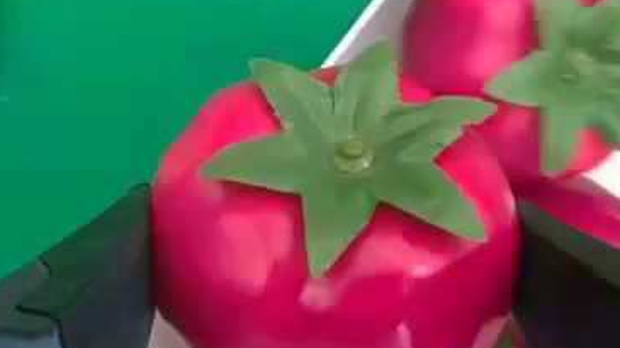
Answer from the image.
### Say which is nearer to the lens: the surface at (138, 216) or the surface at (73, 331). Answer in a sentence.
The surface at (73, 331) is nearer the lens.

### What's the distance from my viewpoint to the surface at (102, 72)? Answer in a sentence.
The depth is 20.1 cm.

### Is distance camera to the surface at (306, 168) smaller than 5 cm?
no

